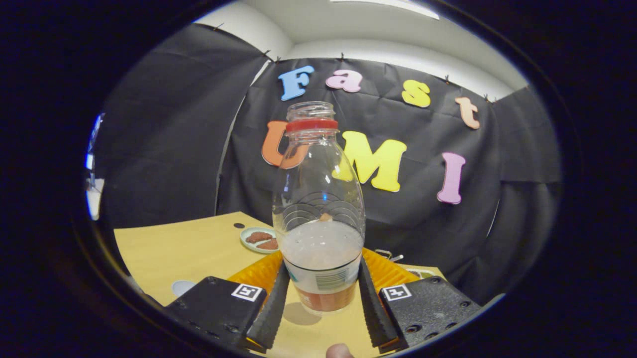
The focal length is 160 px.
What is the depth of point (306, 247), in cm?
9.3
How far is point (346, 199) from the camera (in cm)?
9.5
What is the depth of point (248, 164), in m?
0.99
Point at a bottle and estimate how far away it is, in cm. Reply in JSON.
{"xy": [317, 195], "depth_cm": 9.2}
